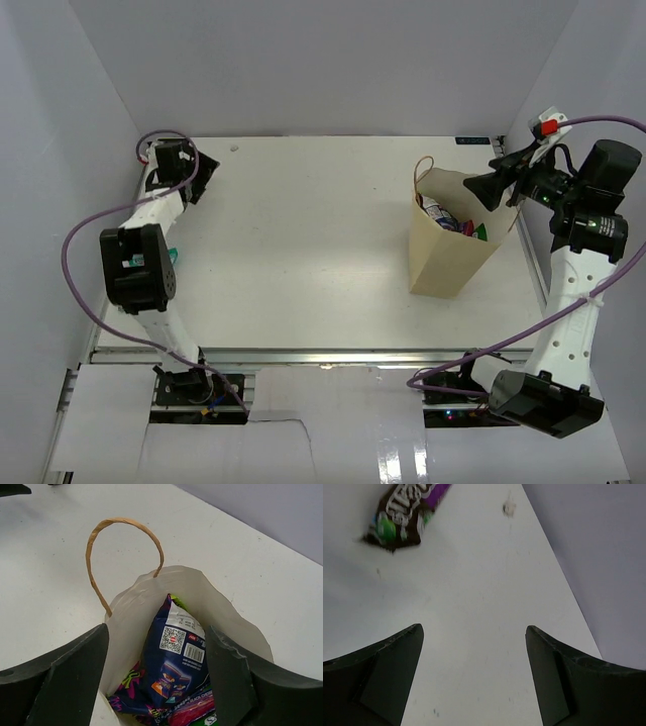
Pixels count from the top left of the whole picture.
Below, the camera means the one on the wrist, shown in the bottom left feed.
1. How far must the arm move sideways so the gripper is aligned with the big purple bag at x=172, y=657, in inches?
0.6 right
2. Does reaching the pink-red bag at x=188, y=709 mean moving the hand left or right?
right
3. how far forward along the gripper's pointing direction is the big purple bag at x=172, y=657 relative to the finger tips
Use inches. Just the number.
2.8
